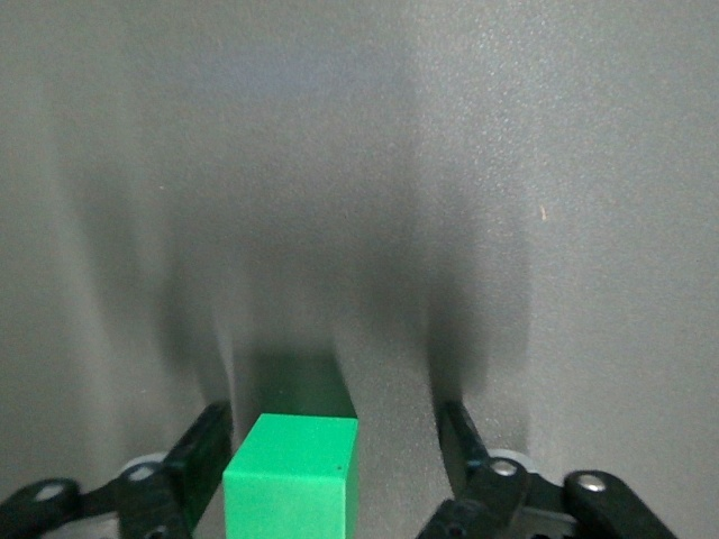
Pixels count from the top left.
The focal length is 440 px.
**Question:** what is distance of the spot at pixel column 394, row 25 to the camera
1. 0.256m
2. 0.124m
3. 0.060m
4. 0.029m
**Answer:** 2.

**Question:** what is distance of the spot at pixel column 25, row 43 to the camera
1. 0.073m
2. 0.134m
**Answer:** 2.

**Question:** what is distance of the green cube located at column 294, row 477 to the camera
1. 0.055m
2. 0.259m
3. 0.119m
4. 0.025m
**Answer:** 3.

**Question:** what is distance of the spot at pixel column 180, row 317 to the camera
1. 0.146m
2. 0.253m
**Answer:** 1.

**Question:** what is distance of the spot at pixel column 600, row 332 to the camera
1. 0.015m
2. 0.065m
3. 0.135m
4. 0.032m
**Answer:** 3.

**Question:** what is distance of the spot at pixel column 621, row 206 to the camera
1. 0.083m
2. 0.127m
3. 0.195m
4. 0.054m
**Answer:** 2.

